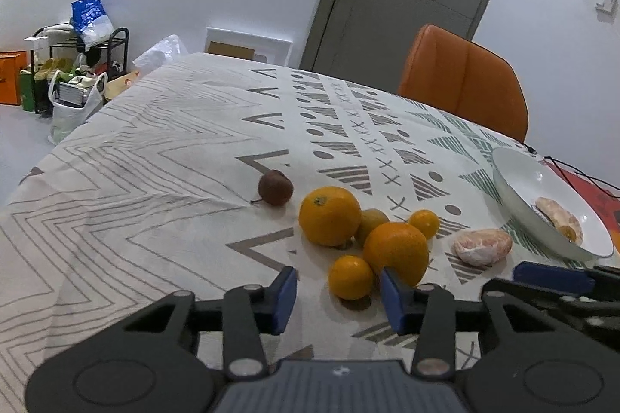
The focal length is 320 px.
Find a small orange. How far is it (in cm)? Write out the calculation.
Position in the image: (349, 278)
Edges: (328, 275), (373, 280)
Size in the image = √((373 − 328)² + (280 − 275)²) = 45 px
Actual size ≈ 2.5 cm
Distance = focal length × actual size ÷ size in the image = 320 × 2.5 ÷ 45 = 17.8 cm
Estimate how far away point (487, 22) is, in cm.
145.6
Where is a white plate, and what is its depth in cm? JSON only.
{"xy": [521, 179], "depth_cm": 38.8}
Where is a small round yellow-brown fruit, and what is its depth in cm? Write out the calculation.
Position in the image: (369, 215)
Edges: (354, 236), (381, 211)
Size in the image = √((381 − 354)² + (236 − 211)²) = 37 px
Actual size ≈ 2.5 cm
Distance = focal length × actual size ÷ size in the image = 320 × 2.5 ÷ 37 = 21.6 cm
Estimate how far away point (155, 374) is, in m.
0.049
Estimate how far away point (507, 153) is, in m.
0.380
